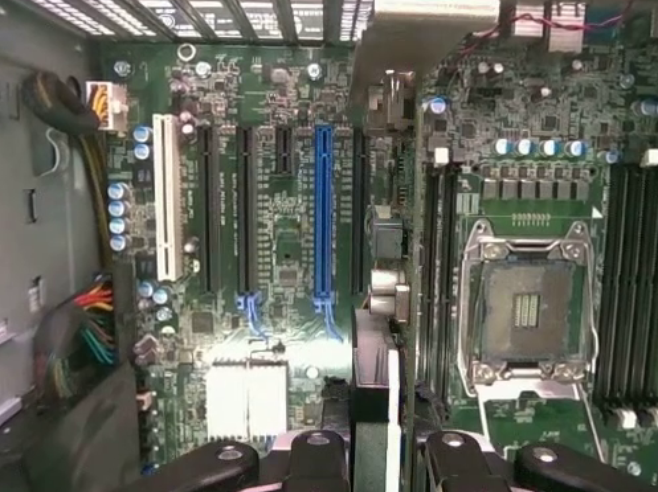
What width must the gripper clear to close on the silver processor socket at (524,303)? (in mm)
78 millimetres
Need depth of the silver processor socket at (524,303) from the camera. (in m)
0.296 metres
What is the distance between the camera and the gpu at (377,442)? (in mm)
122 millimetres
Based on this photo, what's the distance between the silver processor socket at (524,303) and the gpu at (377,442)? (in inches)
7.8 inches
